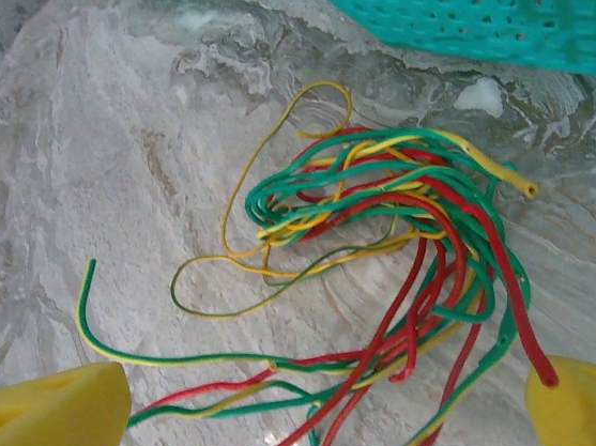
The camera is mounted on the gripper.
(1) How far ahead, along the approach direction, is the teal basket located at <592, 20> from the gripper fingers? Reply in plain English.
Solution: The along-axis distance from the fingertips to the teal basket located at <592, 20> works out to 64 millimeters.
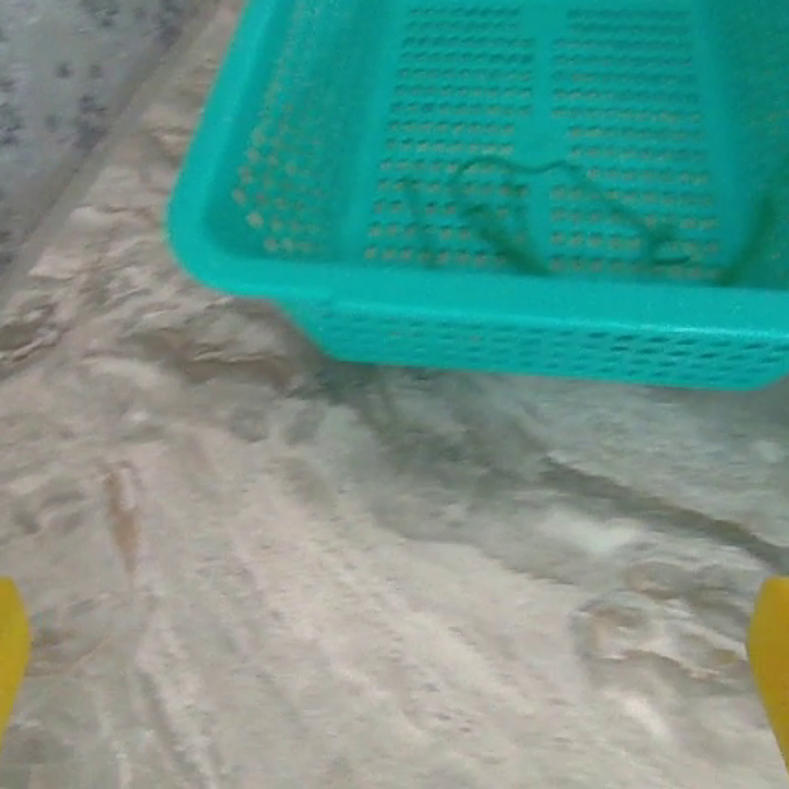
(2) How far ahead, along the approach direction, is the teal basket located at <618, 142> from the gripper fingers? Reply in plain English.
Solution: The along-axis distance from the fingertips to the teal basket located at <618, 142> works out to 325 millimeters.
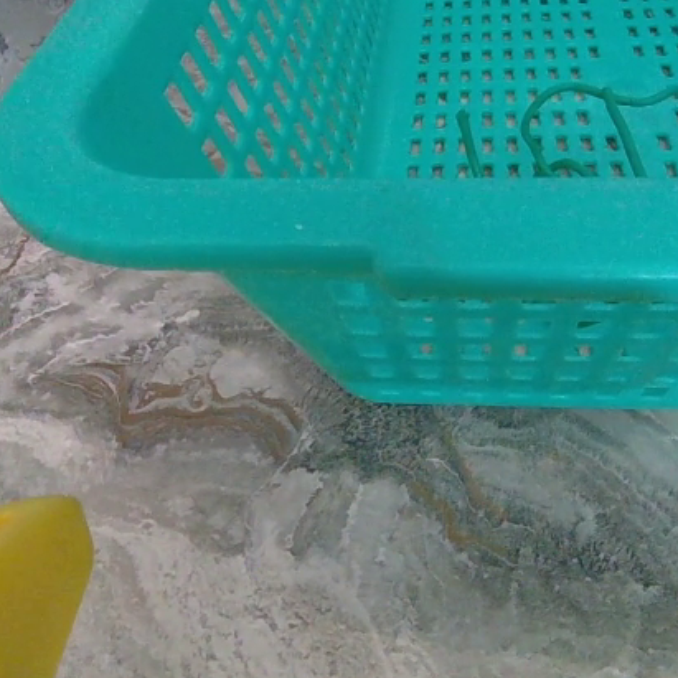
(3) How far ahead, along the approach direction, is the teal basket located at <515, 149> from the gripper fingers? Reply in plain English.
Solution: The along-axis distance from the fingertips to the teal basket located at <515, 149> works out to 174 millimeters.
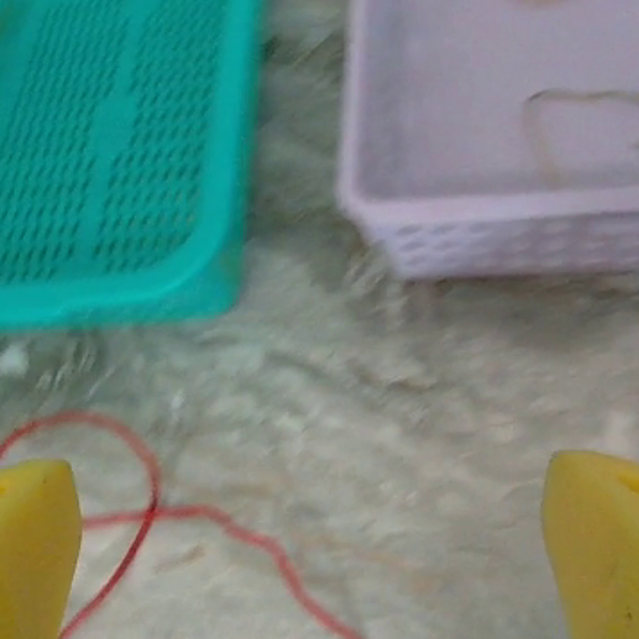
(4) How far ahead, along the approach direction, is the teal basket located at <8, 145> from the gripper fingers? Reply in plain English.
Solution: The along-axis distance from the fingertips to the teal basket located at <8, 145> works out to 372 millimeters.
